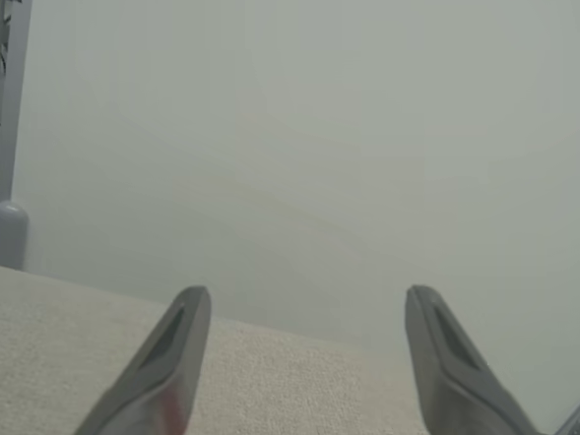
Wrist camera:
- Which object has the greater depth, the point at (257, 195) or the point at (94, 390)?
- It would be the point at (257, 195).
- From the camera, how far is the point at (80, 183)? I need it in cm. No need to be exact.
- Estimated at 58 centimeters.
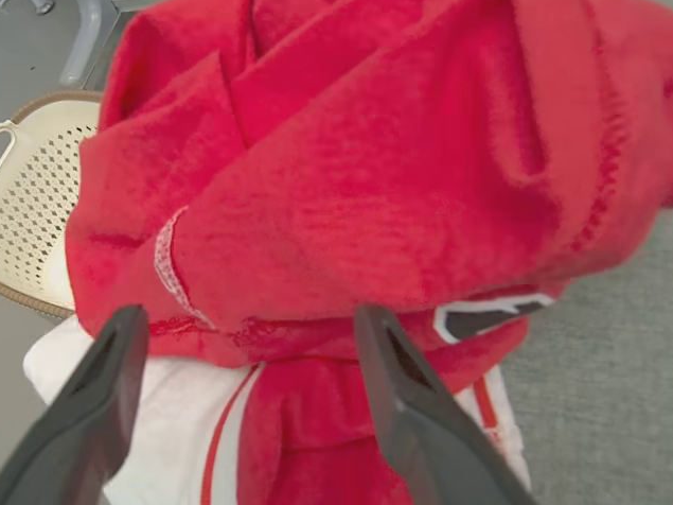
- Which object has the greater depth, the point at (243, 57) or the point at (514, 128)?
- It would be the point at (243, 57).
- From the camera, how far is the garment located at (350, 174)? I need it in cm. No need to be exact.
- Estimated at 11 centimeters.
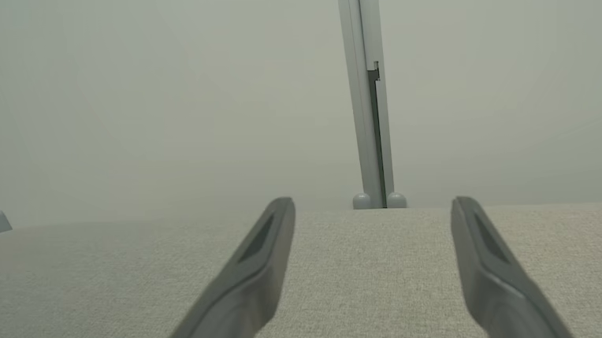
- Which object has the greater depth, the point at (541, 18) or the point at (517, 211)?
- It would be the point at (541, 18).
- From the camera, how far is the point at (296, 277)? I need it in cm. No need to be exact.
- Estimated at 34 centimeters.
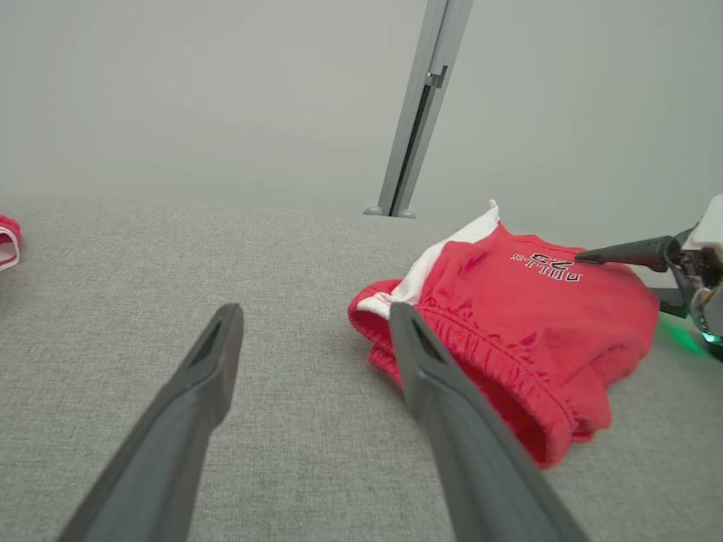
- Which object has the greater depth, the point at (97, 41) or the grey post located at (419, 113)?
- It would be the grey post located at (419, 113).
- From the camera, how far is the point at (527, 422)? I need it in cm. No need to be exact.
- Estimated at 18 centimeters.
